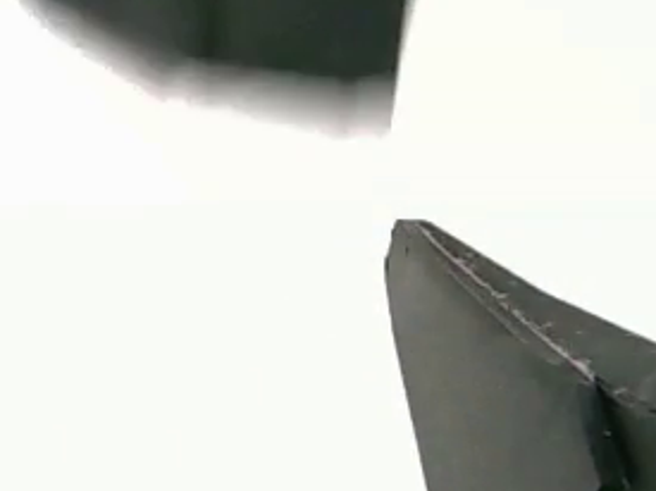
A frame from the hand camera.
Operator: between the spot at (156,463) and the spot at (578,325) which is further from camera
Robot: The spot at (156,463)
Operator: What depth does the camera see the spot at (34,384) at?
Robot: 35.2 cm
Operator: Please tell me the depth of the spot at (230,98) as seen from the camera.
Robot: 39.4 cm
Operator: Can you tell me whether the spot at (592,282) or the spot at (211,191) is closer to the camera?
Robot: The spot at (211,191)
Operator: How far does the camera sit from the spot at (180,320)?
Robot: 38.3 cm
